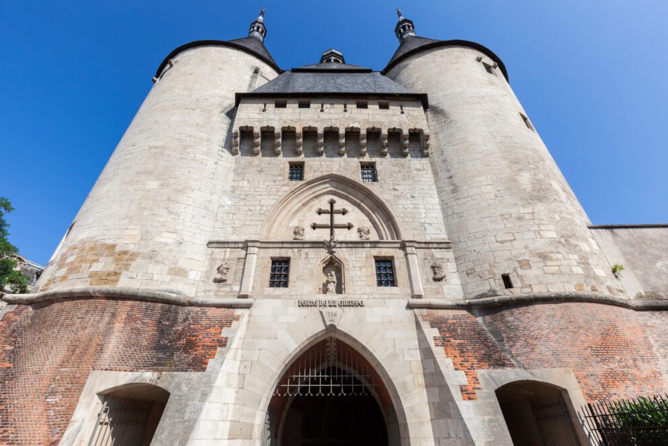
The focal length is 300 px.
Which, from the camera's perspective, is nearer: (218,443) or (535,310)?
(218,443)

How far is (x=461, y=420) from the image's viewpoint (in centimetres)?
667

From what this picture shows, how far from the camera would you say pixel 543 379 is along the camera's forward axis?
6.99 meters

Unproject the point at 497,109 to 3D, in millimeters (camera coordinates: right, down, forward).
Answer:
(6699, -4640, 12454)

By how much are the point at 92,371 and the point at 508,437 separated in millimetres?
9249

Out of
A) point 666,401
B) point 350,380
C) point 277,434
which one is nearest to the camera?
point 666,401

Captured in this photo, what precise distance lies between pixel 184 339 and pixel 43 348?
3084 mm

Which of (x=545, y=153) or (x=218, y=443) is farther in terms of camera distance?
(x=545, y=153)

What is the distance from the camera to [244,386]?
23.8ft

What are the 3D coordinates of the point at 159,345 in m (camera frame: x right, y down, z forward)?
(-4.31, 3.03, 7.47)

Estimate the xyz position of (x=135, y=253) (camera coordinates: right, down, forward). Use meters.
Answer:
(-5.70, 0.87, 8.66)

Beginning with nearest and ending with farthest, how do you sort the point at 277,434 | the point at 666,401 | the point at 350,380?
the point at 666,401, the point at 277,434, the point at 350,380

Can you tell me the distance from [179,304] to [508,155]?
1175cm

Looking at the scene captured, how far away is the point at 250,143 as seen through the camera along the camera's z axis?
40.2 ft

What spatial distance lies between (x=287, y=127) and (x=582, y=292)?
10945 mm

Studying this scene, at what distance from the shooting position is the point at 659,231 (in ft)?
33.6

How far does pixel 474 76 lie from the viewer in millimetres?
13972

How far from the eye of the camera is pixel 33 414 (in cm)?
631

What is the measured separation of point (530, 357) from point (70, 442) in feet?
33.5

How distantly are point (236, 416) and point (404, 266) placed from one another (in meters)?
5.90

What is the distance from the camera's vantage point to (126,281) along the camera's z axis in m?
8.16

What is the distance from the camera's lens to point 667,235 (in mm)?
10109

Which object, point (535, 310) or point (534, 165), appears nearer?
point (535, 310)
